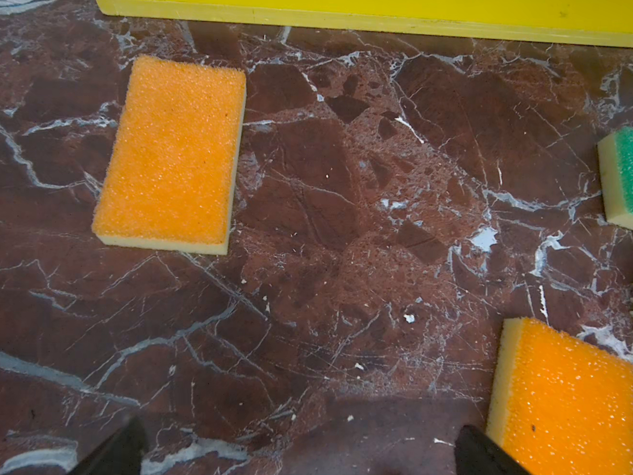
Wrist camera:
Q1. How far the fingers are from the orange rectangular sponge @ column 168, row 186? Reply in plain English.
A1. 14.4cm away.

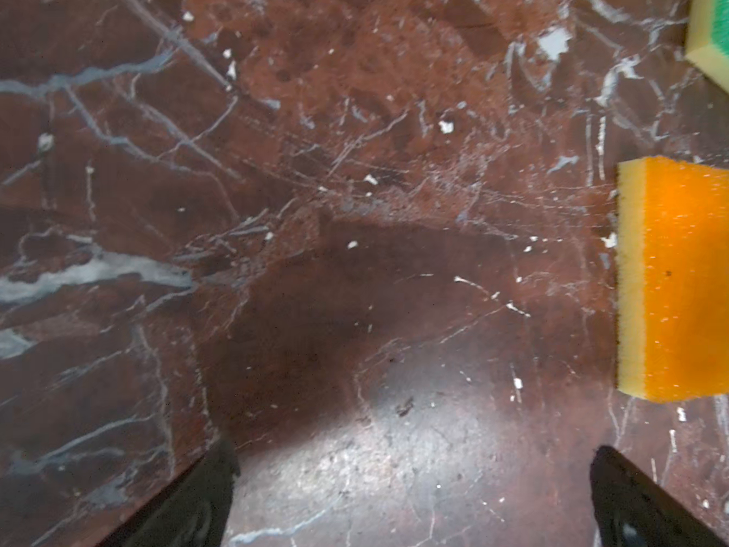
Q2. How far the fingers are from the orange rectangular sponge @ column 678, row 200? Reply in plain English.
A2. 18.3cm away.

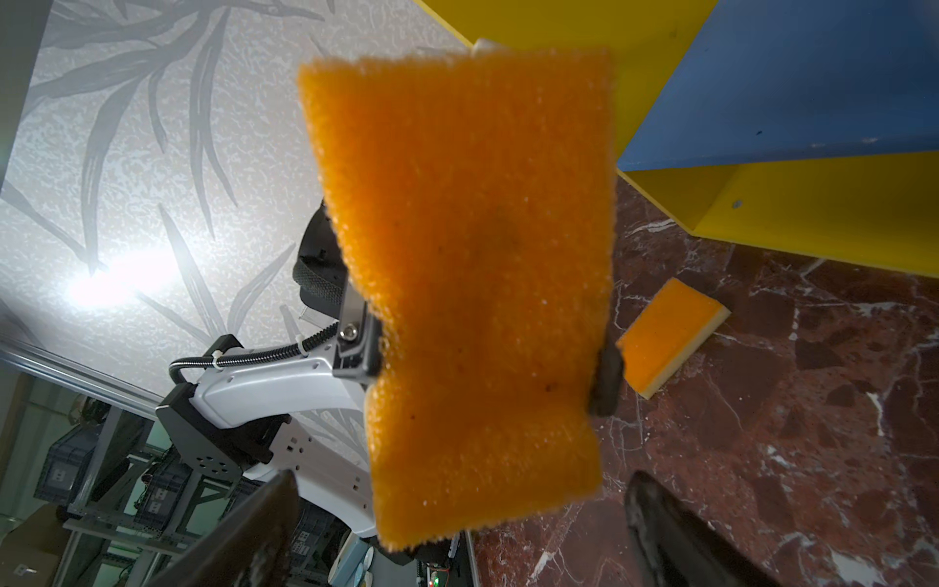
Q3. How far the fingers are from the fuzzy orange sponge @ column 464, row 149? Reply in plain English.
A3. 8.3cm away.

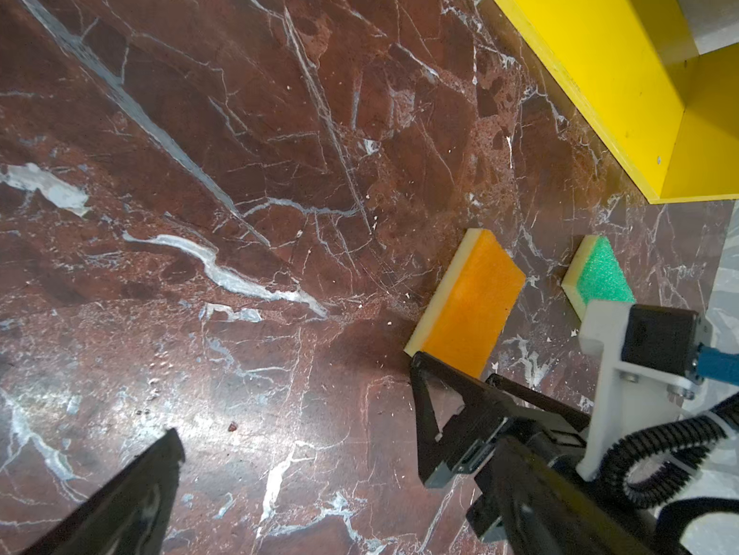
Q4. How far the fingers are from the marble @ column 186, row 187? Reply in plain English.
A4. 14.9cm away.

